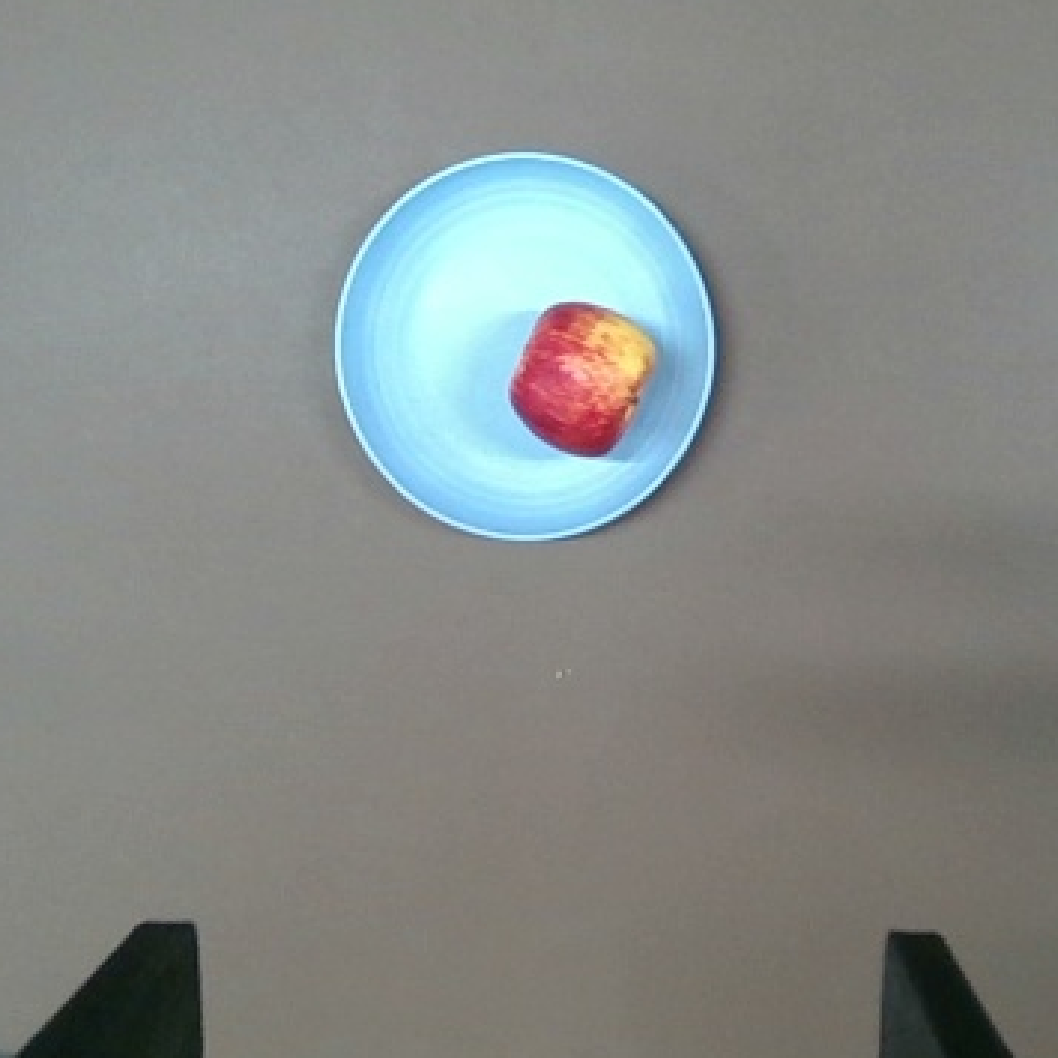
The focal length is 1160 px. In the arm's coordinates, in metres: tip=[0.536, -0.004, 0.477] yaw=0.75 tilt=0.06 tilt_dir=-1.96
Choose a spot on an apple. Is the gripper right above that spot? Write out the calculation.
Apple: pixel (584, 369)
Where the gripper would land: (644, 574)
Offset right in the picture ≈ -0.024 m
Offset up in the picture ≈ 0.109 m
Picture right, in the arm's axes = (cos(yaw), sin(yaw)) = (cos(0.75), sin(0.75)) = (0.732, 0.682)
Picture up, in the arm's axes = (-sin(yaw), cos(yaw)) = (-0.682, 0.732)
Move = offset right * picture right + offset up * picture up = -0.024 * (0.732, 0.682) + 0.109 * (-0.682, 0.732) = (-0.092, 0.063) m
Target = tip + move = (0.536, -0.004) + (-0.092, 0.063) = (0.444, 0.059) m
Distance to move = sqrt((-0.092)^2 + 0.063^2) = 0.112 m
Lined up (within 0.02 m)? 0.112 >= 0.02, so no
